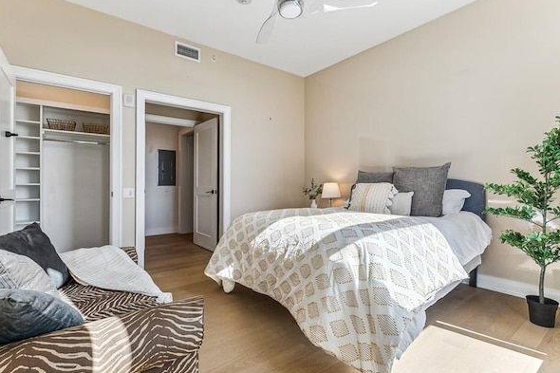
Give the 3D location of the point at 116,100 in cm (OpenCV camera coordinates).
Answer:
(-183, -97, 318)

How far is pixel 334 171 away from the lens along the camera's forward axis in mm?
4446

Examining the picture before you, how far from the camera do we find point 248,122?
14.0ft

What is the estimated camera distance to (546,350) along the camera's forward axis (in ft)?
5.92

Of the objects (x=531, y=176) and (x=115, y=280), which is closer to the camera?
(x=115, y=280)

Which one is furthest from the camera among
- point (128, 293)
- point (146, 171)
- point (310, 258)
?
point (146, 171)

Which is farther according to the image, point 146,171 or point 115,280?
point 146,171

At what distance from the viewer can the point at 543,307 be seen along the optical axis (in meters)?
2.12

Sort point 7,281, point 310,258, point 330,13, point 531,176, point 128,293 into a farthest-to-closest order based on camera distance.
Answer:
point 330,13
point 531,176
point 310,258
point 128,293
point 7,281

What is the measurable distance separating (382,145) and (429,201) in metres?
1.19

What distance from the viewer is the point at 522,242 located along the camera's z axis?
7.14ft

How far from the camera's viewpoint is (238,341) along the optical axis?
1897 millimetres

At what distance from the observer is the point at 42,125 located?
12.5ft

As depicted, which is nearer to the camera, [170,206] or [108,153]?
[108,153]

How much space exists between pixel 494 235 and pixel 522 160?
762 mm

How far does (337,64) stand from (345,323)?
389 cm

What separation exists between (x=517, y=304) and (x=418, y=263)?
1573 millimetres

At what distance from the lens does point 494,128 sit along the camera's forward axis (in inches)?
112

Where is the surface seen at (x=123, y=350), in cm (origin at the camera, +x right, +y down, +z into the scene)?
(-46, 49, 84)

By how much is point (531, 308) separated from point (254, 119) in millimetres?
3721

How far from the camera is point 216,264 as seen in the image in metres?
2.63

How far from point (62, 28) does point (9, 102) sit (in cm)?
98

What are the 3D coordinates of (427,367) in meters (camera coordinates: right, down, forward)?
(0.84, 1.03, 1.62)
